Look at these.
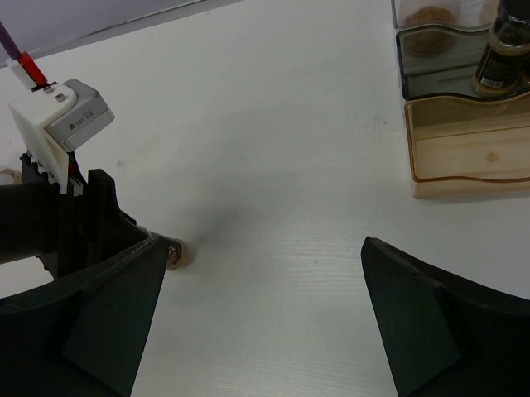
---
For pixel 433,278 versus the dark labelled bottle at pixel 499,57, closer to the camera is pixel 433,278.
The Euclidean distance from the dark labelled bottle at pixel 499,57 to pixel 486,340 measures 31cm.
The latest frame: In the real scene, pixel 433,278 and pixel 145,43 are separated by 60cm, point to point.
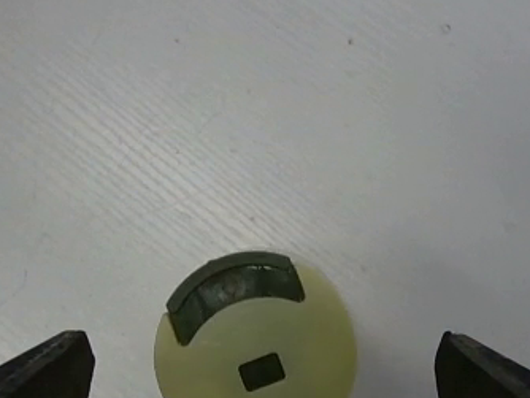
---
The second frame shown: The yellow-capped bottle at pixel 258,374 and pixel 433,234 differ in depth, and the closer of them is the yellow-capped bottle at pixel 258,374.
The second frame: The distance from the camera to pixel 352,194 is 25cm.
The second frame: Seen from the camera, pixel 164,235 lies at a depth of 25cm.
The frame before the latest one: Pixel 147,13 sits 58cm from the camera.
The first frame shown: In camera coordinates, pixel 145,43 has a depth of 55cm.
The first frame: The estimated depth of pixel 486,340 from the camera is 6cm.
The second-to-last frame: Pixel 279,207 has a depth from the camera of 38cm.
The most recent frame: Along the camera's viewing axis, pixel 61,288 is 24cm out.
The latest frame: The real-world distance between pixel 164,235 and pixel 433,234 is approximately 11cm.
